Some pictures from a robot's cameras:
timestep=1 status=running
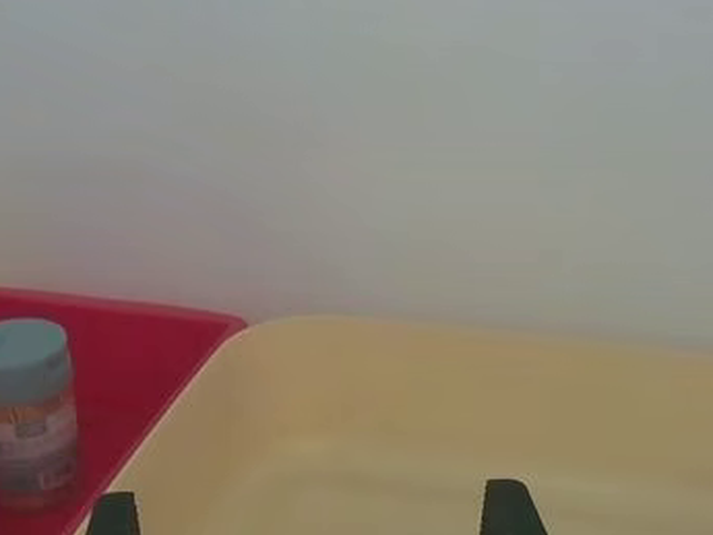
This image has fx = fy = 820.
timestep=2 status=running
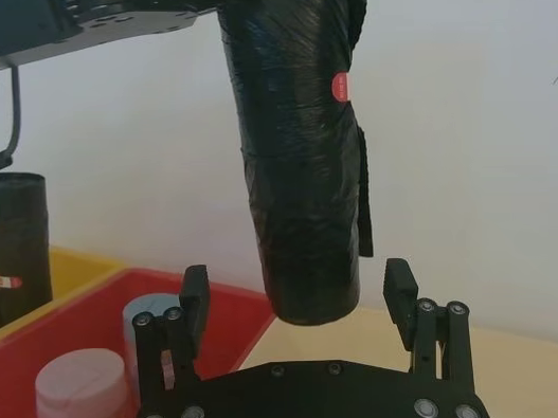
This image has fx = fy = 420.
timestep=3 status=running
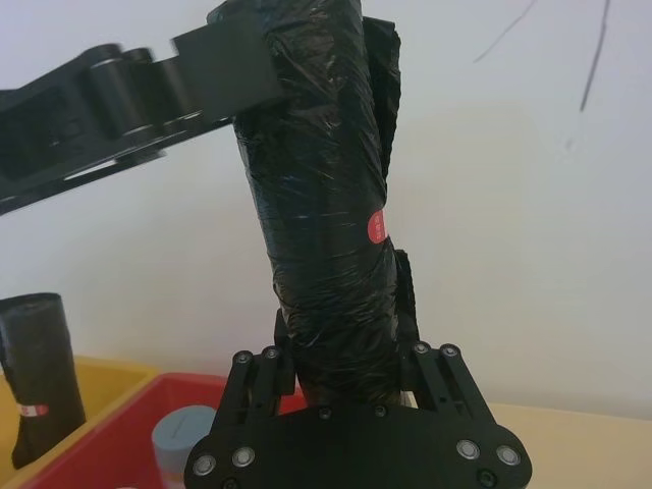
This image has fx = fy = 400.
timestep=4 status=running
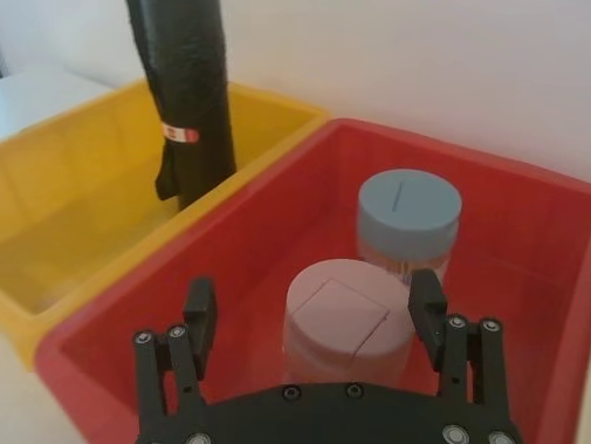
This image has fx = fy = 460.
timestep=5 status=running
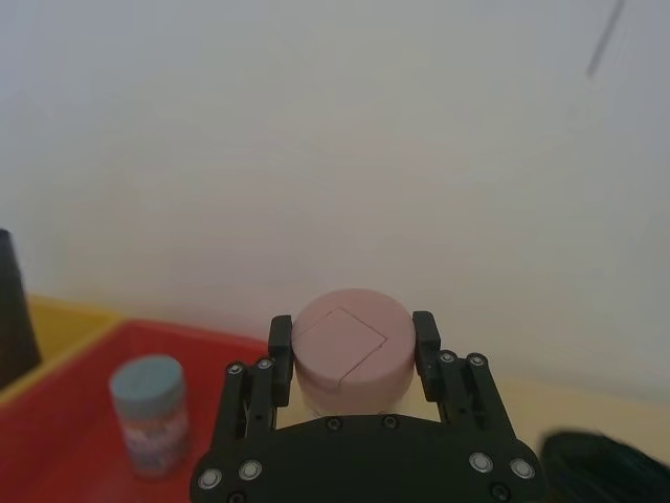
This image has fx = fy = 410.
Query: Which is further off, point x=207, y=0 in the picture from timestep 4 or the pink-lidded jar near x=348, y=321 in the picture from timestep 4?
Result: Point x=207, y=0 in the picture from timestep 4.
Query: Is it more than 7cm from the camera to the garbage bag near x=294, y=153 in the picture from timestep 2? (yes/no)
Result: Yes.
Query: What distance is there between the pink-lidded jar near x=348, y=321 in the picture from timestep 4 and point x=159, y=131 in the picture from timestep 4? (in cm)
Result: 30.1cm.
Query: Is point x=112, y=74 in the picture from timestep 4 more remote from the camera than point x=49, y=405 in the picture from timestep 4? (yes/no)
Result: Yes.
